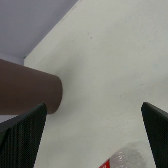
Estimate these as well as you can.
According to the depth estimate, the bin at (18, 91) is 49.6 centimeters from the camera.
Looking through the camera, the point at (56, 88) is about 59.3 centimeters away.
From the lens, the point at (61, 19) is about 71.7 centimeters away.
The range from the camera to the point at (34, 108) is 12.9 centimeters.
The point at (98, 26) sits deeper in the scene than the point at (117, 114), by 11.5 centimeters.
